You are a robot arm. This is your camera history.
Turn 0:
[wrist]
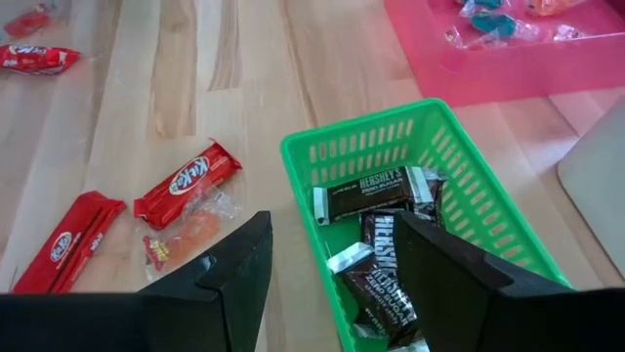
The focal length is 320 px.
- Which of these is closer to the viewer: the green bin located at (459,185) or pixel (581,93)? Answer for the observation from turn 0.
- the green bin located at (459,185)
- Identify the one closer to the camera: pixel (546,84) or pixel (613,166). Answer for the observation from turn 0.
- pixel (613,166)
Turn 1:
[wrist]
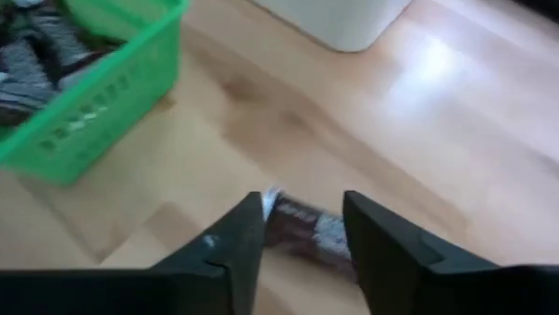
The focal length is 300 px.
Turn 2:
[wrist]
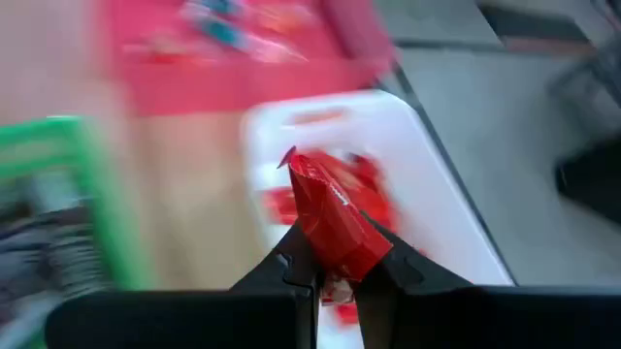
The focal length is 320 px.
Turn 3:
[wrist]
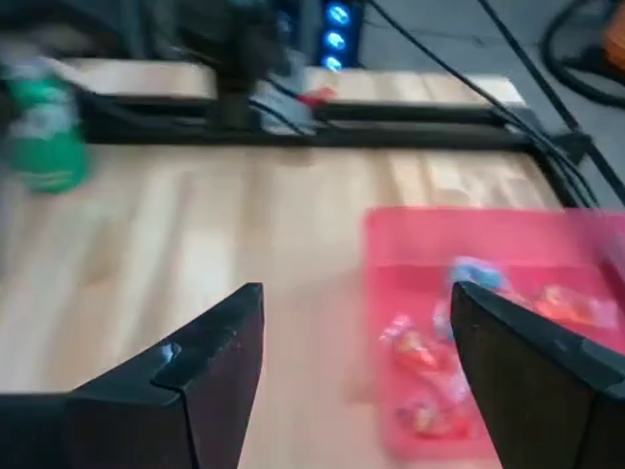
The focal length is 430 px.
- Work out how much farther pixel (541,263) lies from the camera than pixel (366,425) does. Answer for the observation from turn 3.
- about 10.6cm
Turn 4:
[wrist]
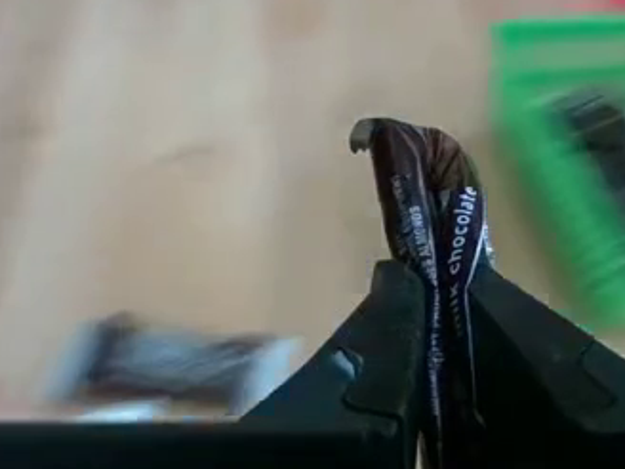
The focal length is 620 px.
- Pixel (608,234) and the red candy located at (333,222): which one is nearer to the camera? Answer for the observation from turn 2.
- the red candy located at (333,222)
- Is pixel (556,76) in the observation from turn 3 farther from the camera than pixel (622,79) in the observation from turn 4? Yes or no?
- yes
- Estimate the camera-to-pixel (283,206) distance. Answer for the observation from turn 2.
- about 21.0cm
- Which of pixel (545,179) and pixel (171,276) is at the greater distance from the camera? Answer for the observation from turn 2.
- pixel (545,179)
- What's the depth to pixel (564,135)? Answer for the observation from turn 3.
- about 50.5cm
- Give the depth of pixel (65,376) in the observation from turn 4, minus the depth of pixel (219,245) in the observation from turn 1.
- 16.7cm
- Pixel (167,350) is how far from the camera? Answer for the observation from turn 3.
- about 7.0cm
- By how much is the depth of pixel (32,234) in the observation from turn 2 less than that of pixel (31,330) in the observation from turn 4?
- 6.3cm
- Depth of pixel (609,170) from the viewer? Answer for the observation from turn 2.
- about 172.8cm
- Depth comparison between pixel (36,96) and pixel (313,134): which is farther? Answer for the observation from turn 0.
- pixel (36,96)
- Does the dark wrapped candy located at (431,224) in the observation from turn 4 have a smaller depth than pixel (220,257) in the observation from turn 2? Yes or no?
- yes
